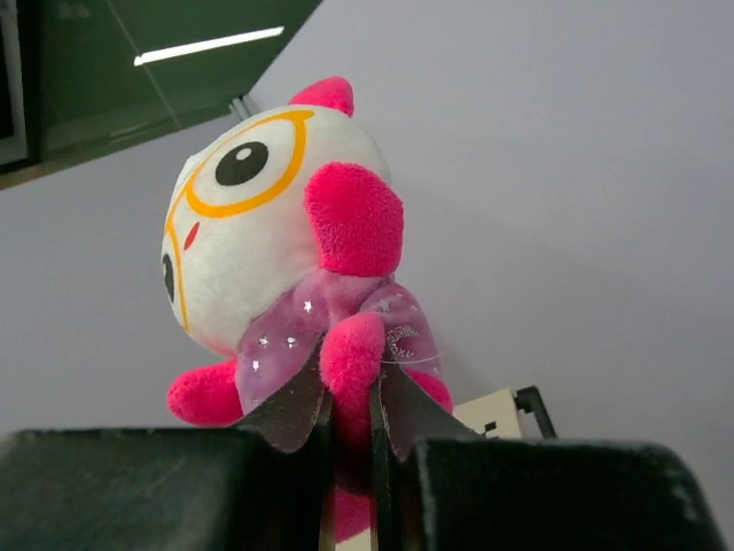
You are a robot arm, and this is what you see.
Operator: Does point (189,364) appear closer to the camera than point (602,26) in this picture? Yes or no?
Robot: no
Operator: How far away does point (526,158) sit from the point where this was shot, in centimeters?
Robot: It's roughly 55.1 cm from the lens.
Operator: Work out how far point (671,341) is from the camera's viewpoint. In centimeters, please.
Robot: Looks like 49.8 cm.
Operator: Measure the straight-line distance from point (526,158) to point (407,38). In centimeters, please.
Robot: It's about 23.8 cm.
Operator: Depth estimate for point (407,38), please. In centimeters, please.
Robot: About 61.2 cm from the camera.
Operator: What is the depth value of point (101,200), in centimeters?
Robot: I'd estimate 78.1 cm.
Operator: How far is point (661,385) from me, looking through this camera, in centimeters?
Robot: Depth: 53.5 cm.
